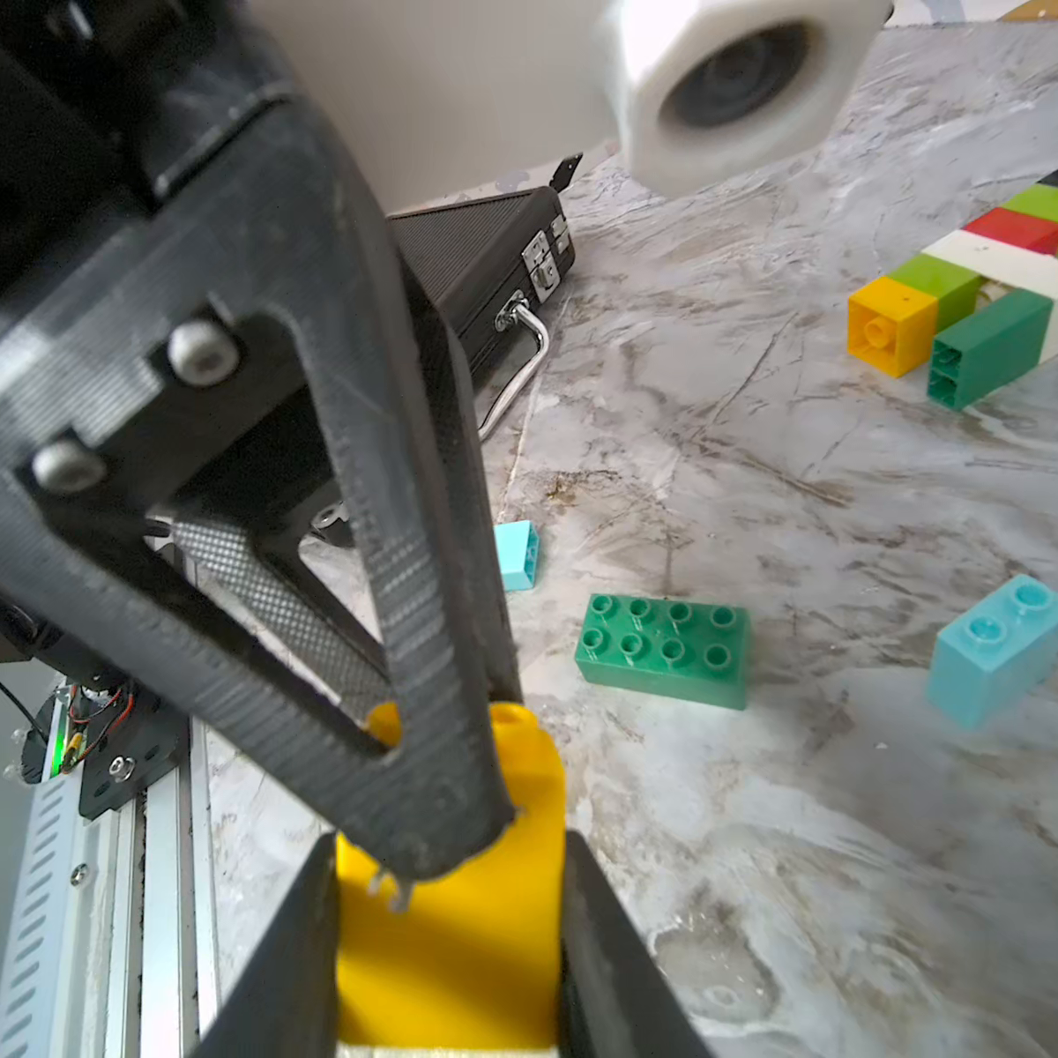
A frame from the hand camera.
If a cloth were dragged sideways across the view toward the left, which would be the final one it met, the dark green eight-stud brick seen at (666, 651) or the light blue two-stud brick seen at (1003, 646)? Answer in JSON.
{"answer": "the dark green eight-stud brick"}
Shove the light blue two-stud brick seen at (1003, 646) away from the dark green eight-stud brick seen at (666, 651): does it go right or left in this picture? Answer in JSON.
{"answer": "right"}
